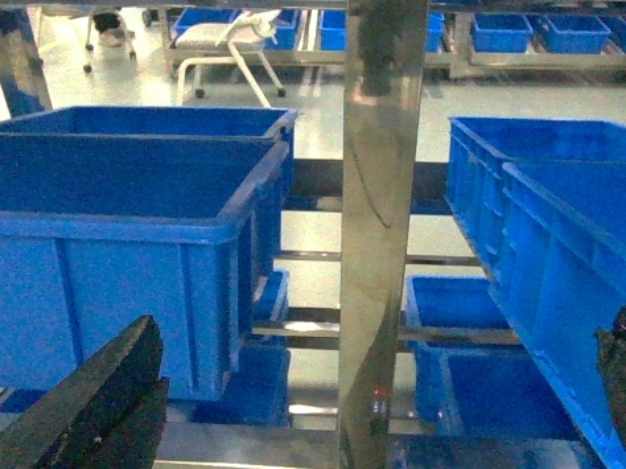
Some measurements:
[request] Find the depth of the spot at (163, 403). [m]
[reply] 0.103 m
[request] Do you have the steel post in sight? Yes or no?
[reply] Yes
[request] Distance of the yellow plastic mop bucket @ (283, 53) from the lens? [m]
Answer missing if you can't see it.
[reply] missing
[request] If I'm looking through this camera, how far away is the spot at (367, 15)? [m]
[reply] 0.240 m
